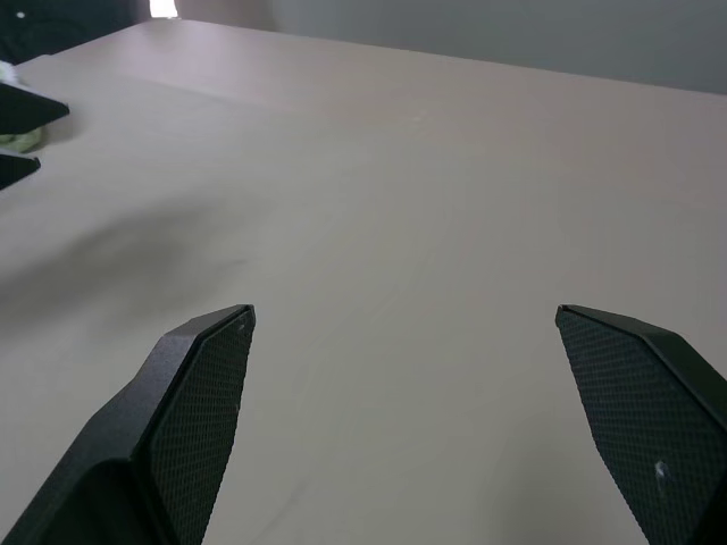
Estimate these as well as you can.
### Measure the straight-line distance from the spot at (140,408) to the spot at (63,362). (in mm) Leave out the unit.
211

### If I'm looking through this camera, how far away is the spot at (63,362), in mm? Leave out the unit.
231

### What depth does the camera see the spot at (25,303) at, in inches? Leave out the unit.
10.4

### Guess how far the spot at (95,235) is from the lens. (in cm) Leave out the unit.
31.1

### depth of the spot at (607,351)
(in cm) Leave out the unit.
8.3

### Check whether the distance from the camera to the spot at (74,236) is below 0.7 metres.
Yes.

